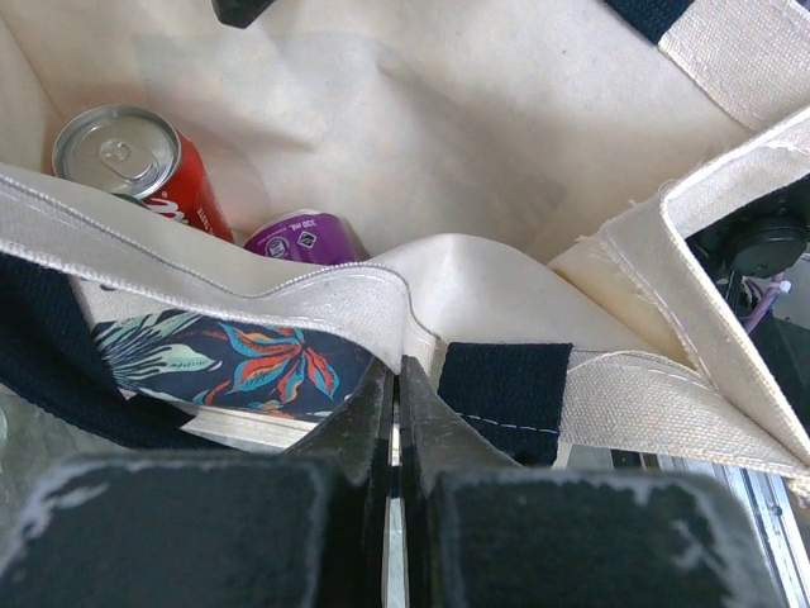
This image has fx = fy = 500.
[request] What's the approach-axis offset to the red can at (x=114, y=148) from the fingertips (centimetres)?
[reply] 11.4 centimetres
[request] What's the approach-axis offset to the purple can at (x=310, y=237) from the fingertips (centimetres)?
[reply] 12.6 centimetres
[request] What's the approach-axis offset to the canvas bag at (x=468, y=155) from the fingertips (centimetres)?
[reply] 13.9 centimetres
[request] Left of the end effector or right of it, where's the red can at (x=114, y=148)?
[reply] left
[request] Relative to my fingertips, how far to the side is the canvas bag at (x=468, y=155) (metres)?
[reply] 0.030 metres to the right
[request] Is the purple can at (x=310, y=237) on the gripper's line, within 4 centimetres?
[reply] nope
